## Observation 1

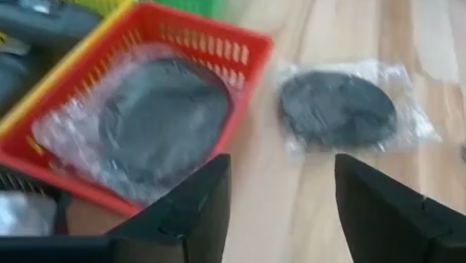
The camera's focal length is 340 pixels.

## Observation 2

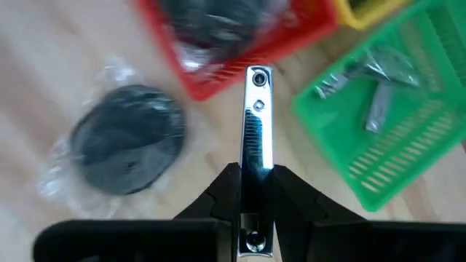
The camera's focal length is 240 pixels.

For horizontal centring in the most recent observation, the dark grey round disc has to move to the right.
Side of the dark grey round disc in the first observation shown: right.
